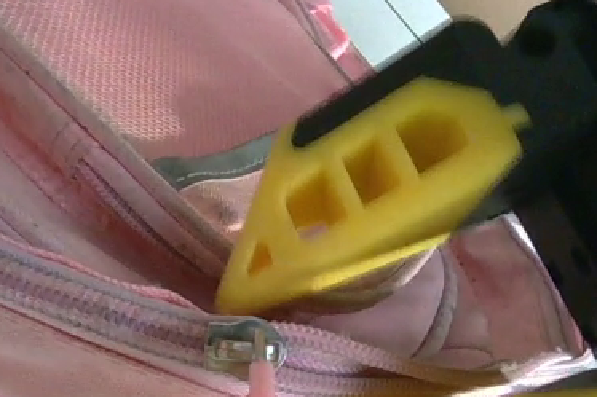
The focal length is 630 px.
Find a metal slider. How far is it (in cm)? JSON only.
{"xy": [243, 340], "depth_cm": 9.8}
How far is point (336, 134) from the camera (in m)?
0.12
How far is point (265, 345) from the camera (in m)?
0.10
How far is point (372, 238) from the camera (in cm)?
11.2
